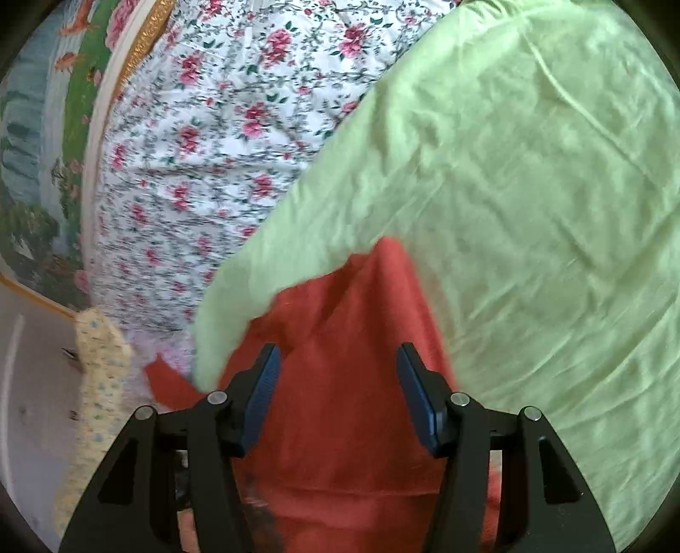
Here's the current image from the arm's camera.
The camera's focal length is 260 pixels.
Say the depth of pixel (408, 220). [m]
0.233 m
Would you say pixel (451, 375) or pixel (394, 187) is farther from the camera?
pixel (394, 187)
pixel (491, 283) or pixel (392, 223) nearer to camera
pixel (491, 283)
